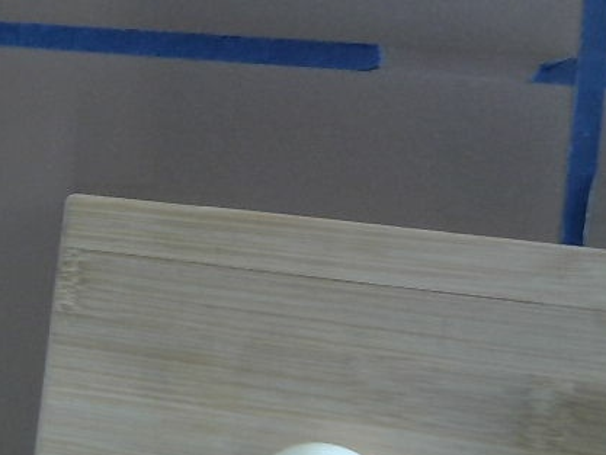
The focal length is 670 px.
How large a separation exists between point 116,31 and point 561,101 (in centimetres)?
16.5

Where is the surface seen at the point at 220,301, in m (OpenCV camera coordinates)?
(-0.028, 0.025, 0.230)

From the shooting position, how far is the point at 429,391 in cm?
22.1

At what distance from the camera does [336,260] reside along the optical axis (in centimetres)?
22.6

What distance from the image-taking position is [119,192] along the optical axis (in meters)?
0.252

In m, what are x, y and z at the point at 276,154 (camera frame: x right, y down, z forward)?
(-0.010, -0.027, 0.246)

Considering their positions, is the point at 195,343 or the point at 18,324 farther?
the point at 18,324

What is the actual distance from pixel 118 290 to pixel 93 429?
4.9 cm

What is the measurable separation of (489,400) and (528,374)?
1.5 centimetres

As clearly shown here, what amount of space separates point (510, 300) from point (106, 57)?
17.1 centimetres

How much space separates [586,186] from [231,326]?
5.15 inches

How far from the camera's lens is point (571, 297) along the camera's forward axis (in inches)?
8.58

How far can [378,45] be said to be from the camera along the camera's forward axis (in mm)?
244

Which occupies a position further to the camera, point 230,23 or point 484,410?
point 230,23

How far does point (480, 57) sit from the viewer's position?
0.240m

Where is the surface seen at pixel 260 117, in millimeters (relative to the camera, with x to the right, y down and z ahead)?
(-16, -41, 248)

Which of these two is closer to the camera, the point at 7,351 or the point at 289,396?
the point at 289,396

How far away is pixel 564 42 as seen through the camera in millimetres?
238

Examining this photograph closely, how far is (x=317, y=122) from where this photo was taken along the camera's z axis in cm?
24.6

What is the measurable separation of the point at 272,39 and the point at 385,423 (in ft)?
0.466

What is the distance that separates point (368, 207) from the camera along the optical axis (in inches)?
9.53
